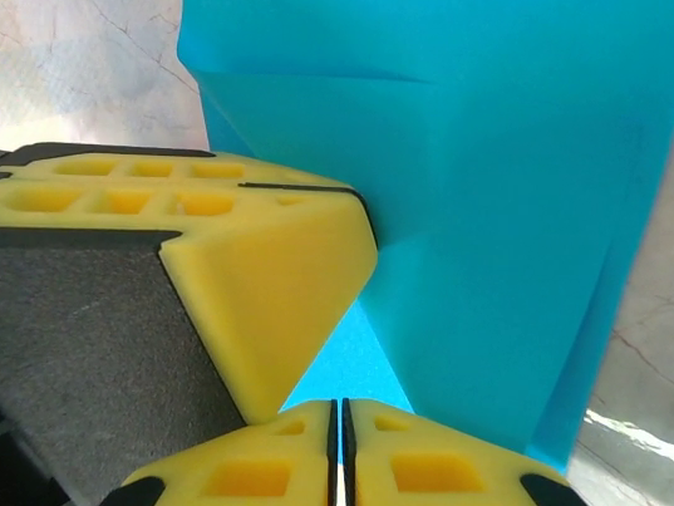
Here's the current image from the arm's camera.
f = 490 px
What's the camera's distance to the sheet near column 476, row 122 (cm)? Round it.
7

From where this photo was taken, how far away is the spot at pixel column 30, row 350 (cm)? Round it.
7

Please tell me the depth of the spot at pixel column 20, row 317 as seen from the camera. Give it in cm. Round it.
6

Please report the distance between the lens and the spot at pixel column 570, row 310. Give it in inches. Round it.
3

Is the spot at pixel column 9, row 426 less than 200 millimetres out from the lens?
Yes.

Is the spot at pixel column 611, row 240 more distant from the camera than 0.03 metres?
Yes.

